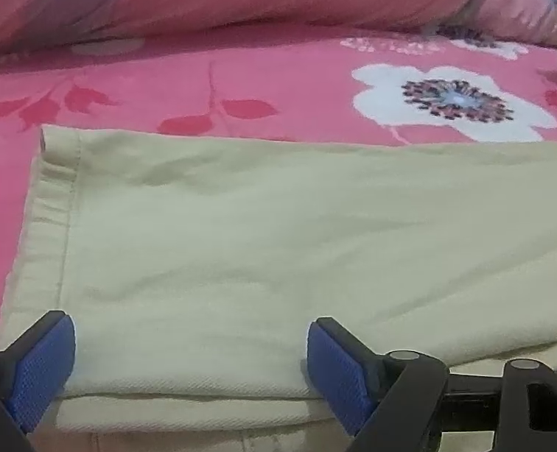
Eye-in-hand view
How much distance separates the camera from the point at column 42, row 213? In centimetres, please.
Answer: That's 22.4 centimetres.
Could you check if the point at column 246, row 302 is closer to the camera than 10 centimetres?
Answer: no
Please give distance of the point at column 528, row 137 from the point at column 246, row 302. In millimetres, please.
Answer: Estimated: 400 millimetres.
